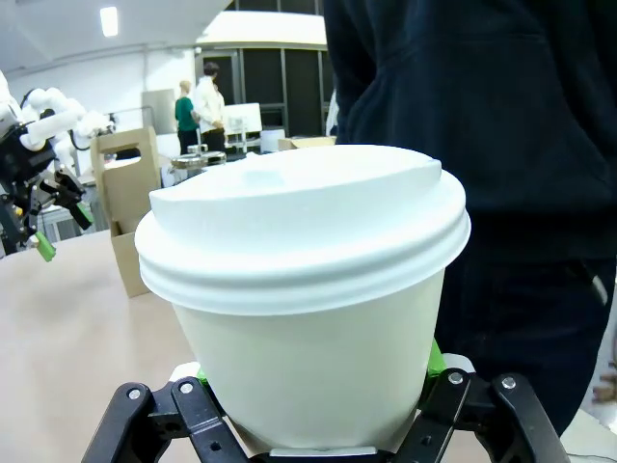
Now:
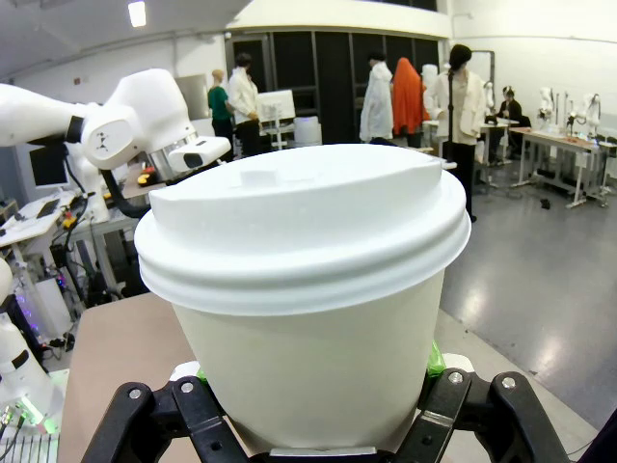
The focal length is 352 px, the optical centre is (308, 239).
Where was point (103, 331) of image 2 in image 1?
[11, 269]
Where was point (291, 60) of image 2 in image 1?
[260, 76]
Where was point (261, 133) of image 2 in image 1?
[227, 145]
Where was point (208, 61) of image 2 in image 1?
[178, 76]
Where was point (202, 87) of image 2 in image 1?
[171, 102]
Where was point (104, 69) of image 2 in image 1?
[75, 80]
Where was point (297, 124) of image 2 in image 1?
[263, 138]
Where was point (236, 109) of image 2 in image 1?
[202, 118]
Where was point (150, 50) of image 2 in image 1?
[121, 63]
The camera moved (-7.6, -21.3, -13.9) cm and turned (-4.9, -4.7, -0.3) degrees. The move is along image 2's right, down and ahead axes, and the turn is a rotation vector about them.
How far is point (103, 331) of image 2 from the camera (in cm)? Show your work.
Same point in image 1: (11, 269)
Lens distortion: too large to triangulate
Depth by eye ~ 73.9 cm
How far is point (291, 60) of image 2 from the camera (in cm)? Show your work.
Same point in image 1: (260, 76)
Lens distortion: too large to triangulate
Depth by eye ~ 574.9 cm
